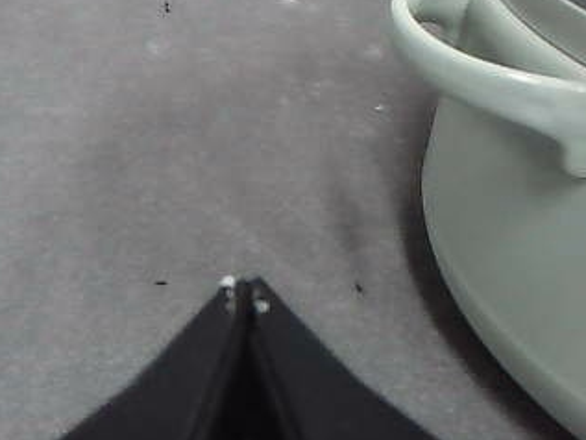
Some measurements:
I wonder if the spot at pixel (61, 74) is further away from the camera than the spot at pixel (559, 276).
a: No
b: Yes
b
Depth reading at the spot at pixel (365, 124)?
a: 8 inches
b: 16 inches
b
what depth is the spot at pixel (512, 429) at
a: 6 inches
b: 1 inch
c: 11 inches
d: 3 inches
c
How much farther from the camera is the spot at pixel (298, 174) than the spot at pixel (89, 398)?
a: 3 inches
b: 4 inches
b
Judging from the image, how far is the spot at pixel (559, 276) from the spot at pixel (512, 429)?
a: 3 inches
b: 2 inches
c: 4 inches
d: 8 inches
a
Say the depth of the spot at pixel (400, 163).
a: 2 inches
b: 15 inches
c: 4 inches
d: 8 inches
b
